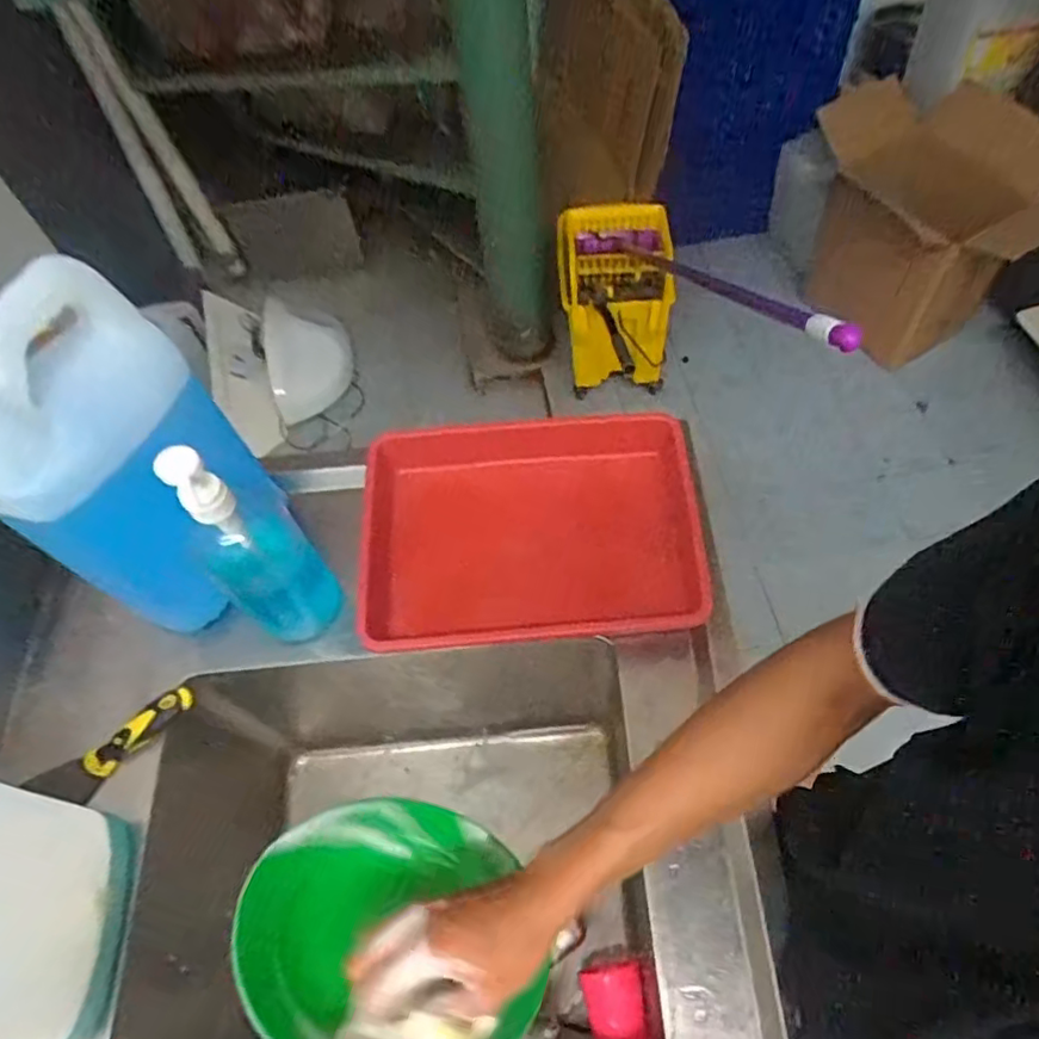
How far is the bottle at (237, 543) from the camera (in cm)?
61.6
